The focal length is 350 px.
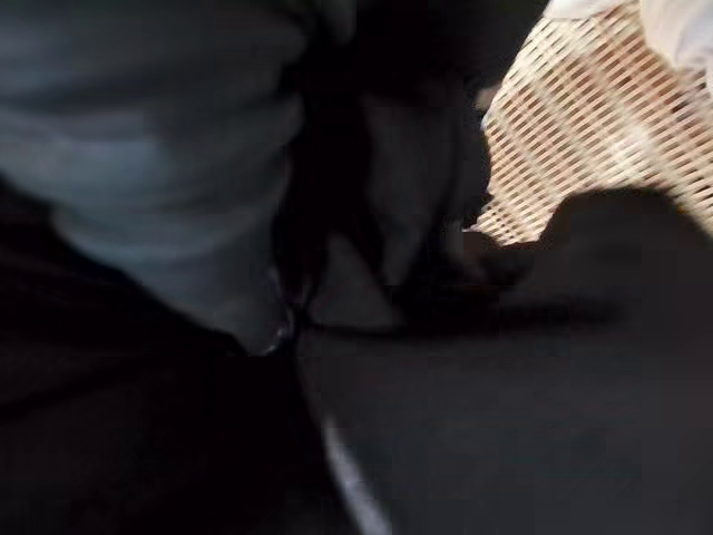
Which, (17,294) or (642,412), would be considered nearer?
(642,412)

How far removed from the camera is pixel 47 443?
64mm

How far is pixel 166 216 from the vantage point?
0.215 feet

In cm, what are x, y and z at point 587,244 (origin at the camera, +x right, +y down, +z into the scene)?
(5.0, -0.8, 7.1)

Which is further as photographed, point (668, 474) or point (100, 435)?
point (100, 435)

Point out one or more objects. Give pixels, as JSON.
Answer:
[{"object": "woven basket", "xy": [591, 134]}]

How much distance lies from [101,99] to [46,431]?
5.9 cm

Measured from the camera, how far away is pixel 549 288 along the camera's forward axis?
2.69 inches

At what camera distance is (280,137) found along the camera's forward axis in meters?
0.067

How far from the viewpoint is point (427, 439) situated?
0.064m

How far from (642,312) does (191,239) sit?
0.082 metres

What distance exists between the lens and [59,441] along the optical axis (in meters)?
0.065

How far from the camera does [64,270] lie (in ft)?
0.244

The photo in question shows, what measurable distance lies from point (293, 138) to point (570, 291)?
2.45 inches

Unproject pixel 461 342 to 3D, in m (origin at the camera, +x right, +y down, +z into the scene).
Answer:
(0.024, 0.011, 0.068)

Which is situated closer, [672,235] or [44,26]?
[44,26]

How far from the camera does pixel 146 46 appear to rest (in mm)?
47
